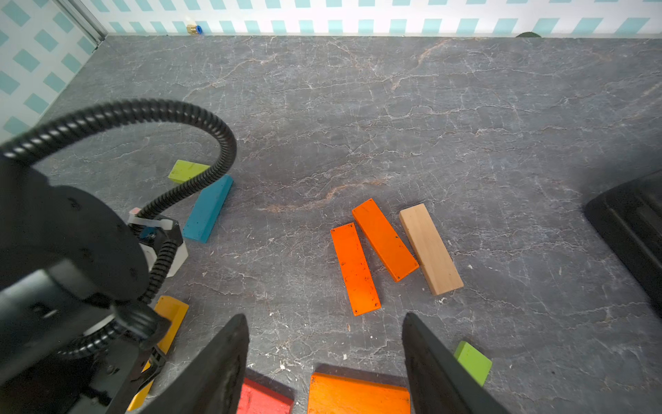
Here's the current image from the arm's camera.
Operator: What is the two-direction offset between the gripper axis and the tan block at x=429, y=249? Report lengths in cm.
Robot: right by 11 centimeters; down by 7 centimeters
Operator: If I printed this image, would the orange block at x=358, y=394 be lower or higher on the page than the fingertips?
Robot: lower
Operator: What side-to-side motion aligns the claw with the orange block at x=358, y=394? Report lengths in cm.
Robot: right by 3 centimeters
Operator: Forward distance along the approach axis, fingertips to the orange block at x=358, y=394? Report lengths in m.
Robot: around 0.05 meters
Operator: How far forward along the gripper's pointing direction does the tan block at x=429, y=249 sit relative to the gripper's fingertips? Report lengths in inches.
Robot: around 6 inches
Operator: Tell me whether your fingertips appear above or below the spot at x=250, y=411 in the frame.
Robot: above
